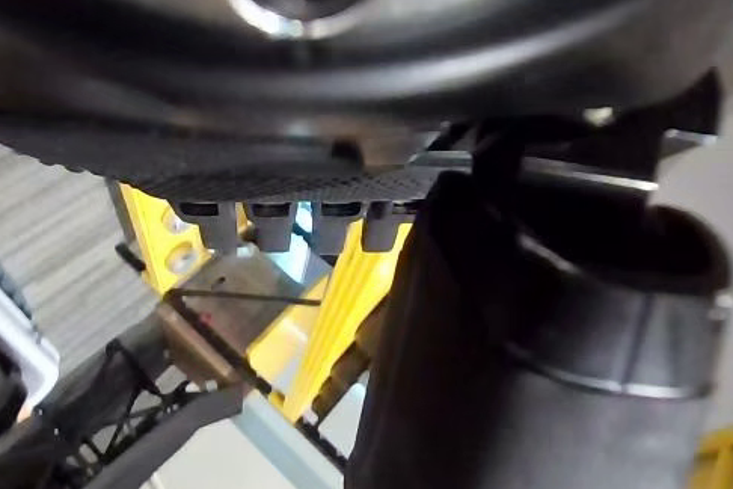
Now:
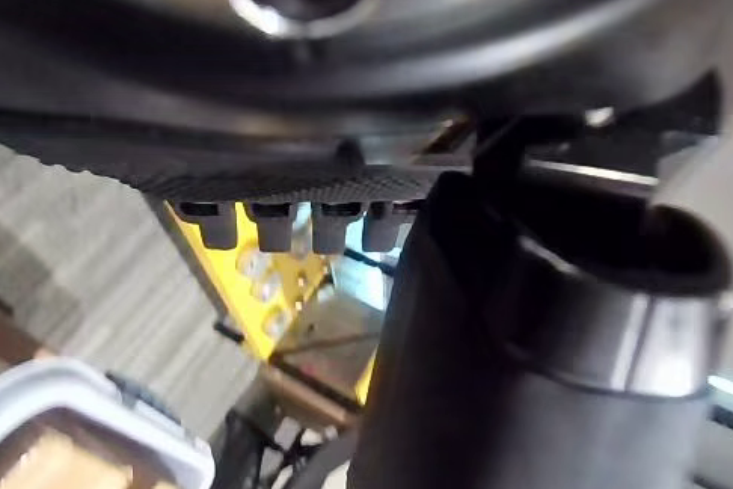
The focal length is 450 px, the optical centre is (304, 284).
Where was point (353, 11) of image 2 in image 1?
moved
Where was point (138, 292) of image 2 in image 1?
[37, 182]
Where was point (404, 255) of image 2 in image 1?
on the gripper
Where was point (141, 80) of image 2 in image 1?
on the gripper
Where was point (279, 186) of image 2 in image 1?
on the gripper
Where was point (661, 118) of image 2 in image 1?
on the gripper
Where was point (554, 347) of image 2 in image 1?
on the gripper
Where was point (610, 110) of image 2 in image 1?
on the gripper
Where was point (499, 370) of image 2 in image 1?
on the gripper
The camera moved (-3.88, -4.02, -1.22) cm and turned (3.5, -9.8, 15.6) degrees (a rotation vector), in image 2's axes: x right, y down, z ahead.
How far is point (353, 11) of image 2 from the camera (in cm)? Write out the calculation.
Match in image 1: it moved, so can't triangulate
Depth by eye ~ 4.1 cm
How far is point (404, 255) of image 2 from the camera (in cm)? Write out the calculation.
Match in image 1: it moves with the camera, so can't triangulate
Depth by eye ~ 6.2 cm
